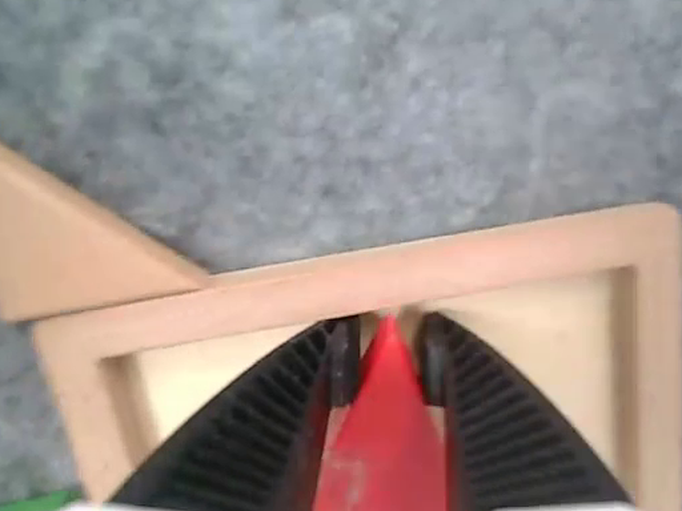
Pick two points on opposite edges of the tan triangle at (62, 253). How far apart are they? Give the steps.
Physical size ≈ 2.5 cm
Endpoints: (21, 320), (94, 202)
Size in the image = √((94 - 21)² + (320 - 202)²) = 139 px
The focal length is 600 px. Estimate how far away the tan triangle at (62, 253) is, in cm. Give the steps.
Depth = focal length · physical size / size in the image = 600 · 2.5 / 139 = 10.8 cm
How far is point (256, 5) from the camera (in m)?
0.108
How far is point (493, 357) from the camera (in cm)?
10.8
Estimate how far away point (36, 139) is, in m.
0.108
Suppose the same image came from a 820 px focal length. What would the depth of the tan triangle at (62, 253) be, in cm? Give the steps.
Depth = focal length · physical size / size in the image = 820 · 2.5 / 139 = 14.7 cm
